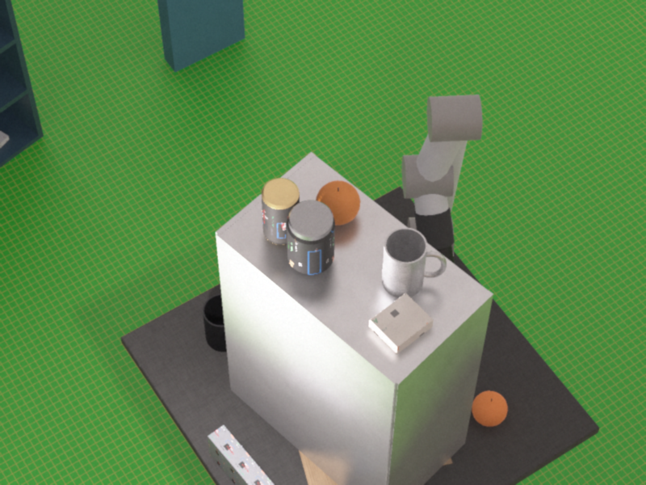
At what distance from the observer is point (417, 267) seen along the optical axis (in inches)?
103.95

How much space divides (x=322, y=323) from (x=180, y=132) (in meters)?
2.133

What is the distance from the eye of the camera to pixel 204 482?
13.433ft

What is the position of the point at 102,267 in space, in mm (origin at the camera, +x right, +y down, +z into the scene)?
(-632, 71, 4456)

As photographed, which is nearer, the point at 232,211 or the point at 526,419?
the point at 526,419

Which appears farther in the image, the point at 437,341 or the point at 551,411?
the point at 551,411

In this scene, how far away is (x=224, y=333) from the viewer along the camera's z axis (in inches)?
128.78

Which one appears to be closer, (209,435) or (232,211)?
(209,435)

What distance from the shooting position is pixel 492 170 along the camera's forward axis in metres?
4.650

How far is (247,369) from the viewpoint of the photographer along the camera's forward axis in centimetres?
312.7

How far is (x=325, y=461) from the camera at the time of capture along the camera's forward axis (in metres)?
3.137

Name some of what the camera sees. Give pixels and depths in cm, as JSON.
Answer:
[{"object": "mug", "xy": [407, 262], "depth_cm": 262.1}, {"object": "box", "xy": [400, 323], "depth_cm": 265.6}]

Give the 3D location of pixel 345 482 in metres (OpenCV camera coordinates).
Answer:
(0.045, 0.483, 3.128)

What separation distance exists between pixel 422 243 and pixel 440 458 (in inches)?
25.86

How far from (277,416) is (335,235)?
550 mm

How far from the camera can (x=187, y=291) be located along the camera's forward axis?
441.3cm

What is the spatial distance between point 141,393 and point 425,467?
4.384 ft

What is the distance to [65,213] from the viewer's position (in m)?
4.555
